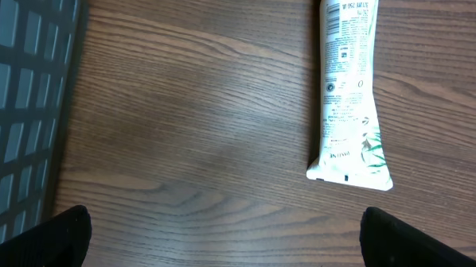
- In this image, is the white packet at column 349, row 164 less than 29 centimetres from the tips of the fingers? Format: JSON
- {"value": true}
